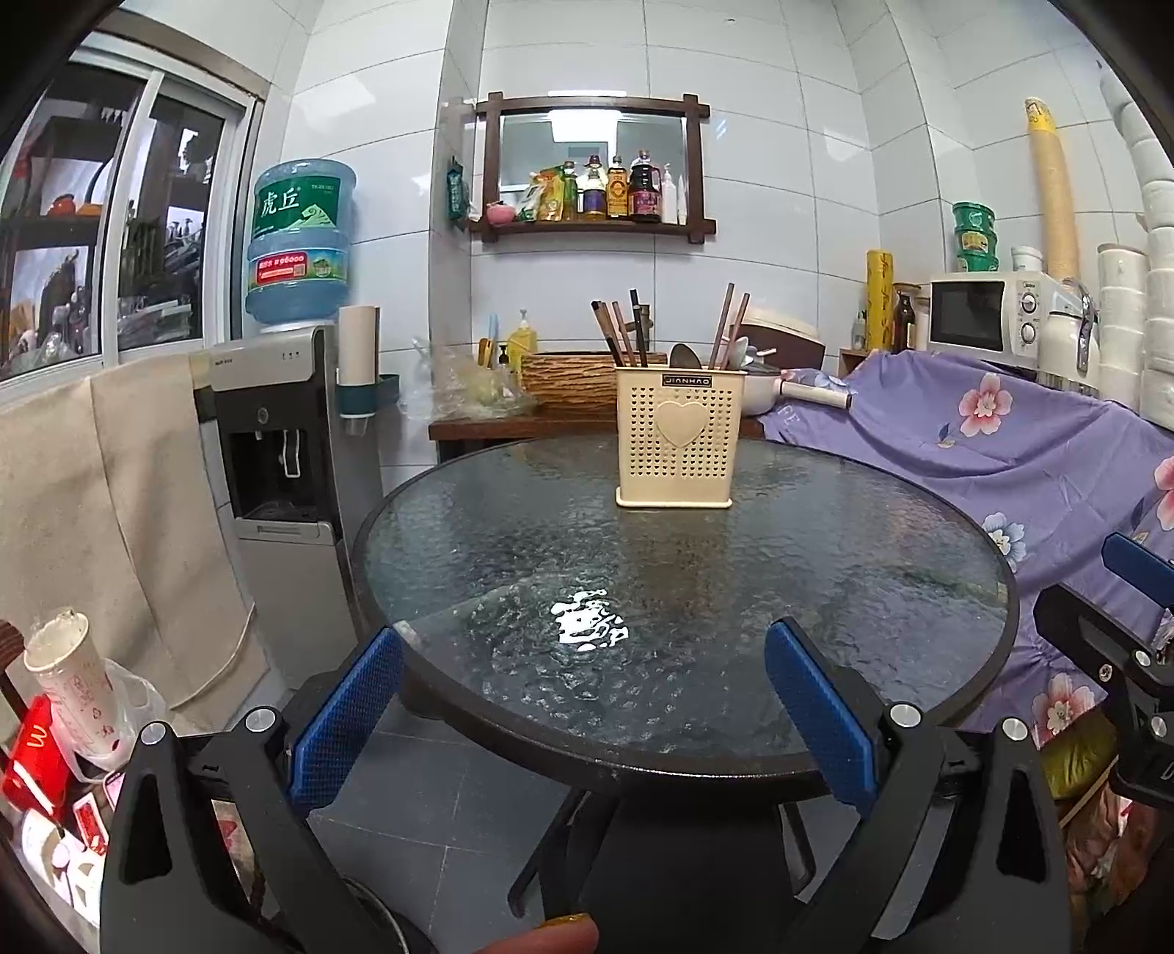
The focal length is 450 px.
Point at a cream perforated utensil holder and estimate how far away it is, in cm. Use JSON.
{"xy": [675, 437], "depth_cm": 47.8}
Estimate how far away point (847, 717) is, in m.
0.066
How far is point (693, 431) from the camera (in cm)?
47.5
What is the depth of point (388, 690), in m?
0.098
